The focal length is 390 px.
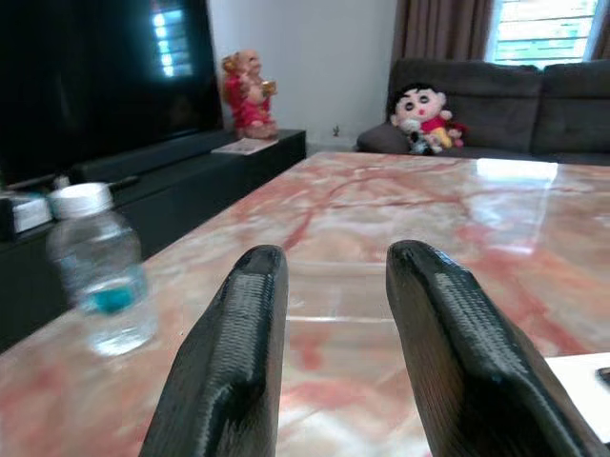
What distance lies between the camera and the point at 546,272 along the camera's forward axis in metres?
0.40

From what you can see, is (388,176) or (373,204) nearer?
(373,204)

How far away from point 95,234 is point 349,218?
35.6 centimetres

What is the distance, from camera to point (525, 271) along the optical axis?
405mm

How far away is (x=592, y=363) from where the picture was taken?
243mm

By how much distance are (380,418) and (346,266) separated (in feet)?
0.66

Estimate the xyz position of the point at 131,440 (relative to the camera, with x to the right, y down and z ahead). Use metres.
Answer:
(-0.111, 0.134, 0.240)

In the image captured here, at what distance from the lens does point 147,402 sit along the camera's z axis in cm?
26.7

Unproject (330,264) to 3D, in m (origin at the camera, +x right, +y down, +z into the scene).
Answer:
(0.025, 0.042, 0.436)

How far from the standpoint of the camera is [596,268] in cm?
40.7

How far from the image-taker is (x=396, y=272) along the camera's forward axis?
0.09 metres

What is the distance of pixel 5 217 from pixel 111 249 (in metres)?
0.81

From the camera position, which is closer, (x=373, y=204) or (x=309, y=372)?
(x=309, y=372)

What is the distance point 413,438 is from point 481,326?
0.21 m

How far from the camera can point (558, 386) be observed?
55 millimetres

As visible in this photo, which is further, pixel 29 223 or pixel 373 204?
pixel 29 223

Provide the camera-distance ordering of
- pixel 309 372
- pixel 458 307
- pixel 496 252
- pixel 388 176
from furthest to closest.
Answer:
pixel 388 176 → pixel 496 252 → pixel 309 372 → pixel 458 307

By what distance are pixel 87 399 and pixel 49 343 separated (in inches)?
3.47

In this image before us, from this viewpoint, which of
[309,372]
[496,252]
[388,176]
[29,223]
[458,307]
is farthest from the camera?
[29,223]

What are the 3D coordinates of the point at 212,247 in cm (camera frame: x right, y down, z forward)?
(-12.2, 2.6, 48.8)

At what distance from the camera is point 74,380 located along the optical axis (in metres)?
0.29

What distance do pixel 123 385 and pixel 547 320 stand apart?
346 mm

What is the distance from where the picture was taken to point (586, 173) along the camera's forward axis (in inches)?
28.71
